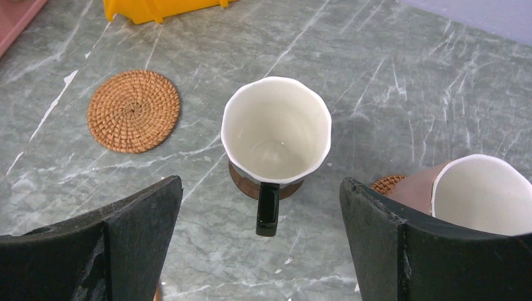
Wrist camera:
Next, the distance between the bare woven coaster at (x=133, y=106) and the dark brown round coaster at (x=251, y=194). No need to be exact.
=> My estimate is 0.18 m.
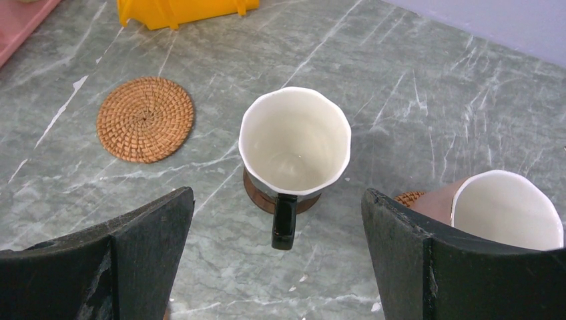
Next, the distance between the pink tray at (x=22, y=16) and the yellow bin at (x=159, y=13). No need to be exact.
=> My estimate is 0.18 m.
